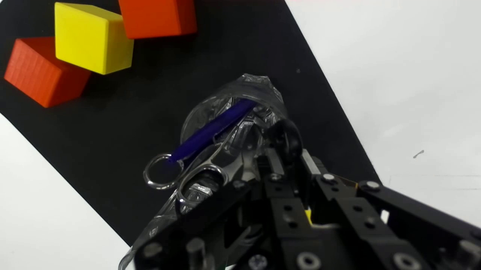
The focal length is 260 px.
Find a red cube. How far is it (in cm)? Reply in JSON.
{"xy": [152, 18], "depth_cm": 21.3}
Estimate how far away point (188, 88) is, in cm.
28.7
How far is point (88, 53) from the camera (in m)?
0.23
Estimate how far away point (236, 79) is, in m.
0.27
